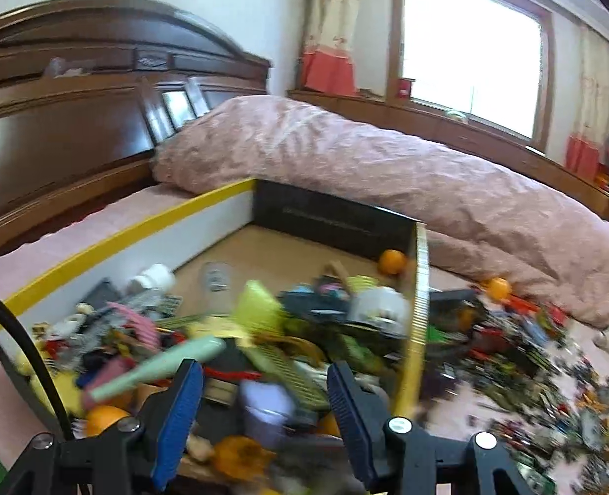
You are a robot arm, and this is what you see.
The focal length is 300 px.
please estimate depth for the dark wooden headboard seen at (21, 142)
About 40.0 centimetres
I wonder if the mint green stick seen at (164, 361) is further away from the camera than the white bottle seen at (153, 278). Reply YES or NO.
NO
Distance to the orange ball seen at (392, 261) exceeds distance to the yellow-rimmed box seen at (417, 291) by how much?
About 19.9 centimetres
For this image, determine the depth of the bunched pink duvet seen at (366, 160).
About 64.5 centimetres
